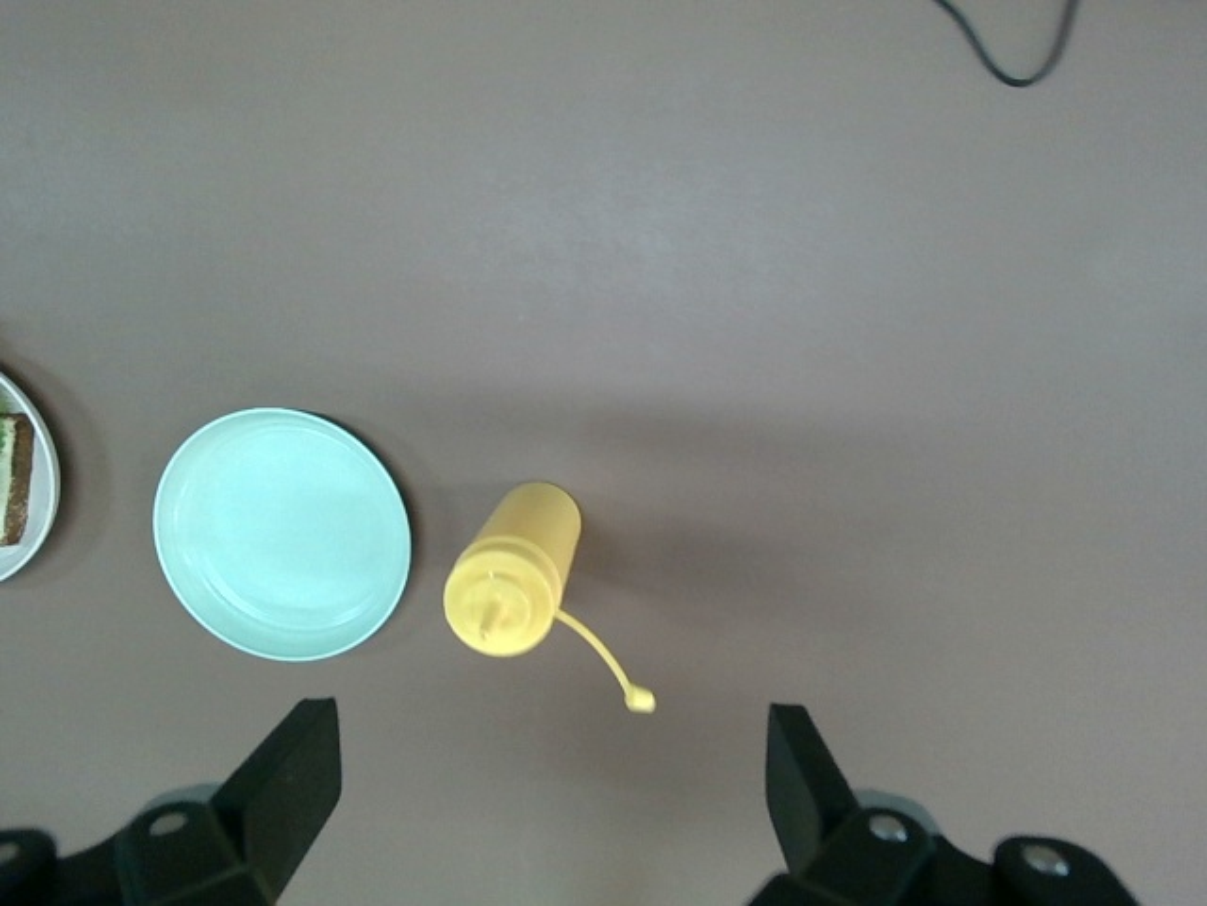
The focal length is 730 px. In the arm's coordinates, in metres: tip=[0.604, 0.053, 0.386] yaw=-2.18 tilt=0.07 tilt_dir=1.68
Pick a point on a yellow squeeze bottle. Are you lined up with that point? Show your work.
Yellow squeeze bottle: at (504, 586)
Going straight down, the gripper lands at: (616, 451)
Gap right in the image: about -0.055 m
Gap up in the image: about -0.046 m
Image right, in the arm's axes = (cos(yaw), sin(yaw)) = (cos(-2.18), sin(-2.18)) = (-0.572, -0.820)
Image up, in the arm's axes = (-sin(yaw), cos(yaw)) = (0.820, -0.572)
Move = gap right * image right + gap up * image up = -0.055 * (-0.572, -0.820) + (-0.046) * (0.820, -0.572) = (-0.006, 0.071) m
Target = tip + move = (0.604, 0.053) + (-0.006, 0.071) = (0.598, 0.124) m
Length of the move = sqrt((-0.006)^2 + 0.071^2) = 0.071 m
Lined up (within 0.02 m)? 0.071 >= 0.02, so no
